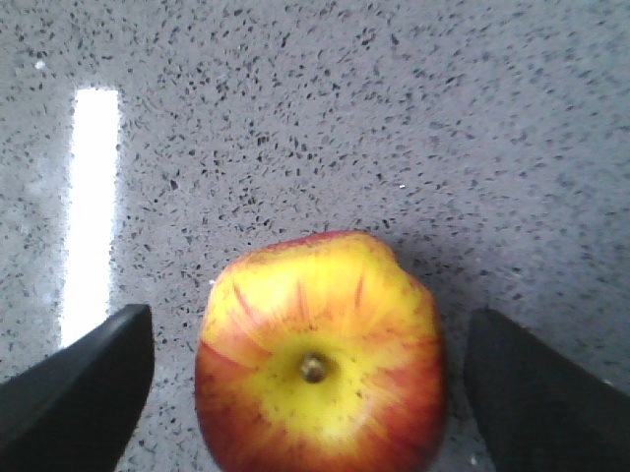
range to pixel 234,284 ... 11.3 cm
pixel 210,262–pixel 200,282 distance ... 0.8 cm
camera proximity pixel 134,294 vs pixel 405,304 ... pixel 405,304
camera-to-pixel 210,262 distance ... 17.2 cm
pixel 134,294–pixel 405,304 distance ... 10.8 cm
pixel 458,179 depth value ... 16.6 cm
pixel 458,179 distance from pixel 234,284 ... 9.1 cm
